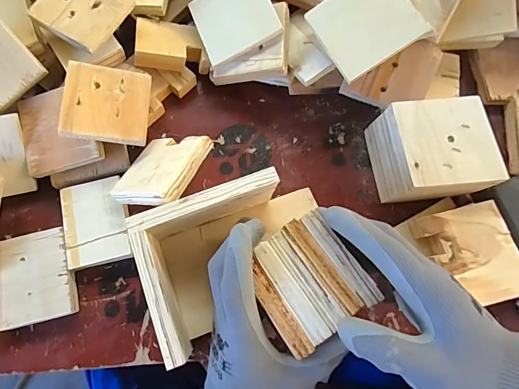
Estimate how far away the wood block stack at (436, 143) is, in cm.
38.7
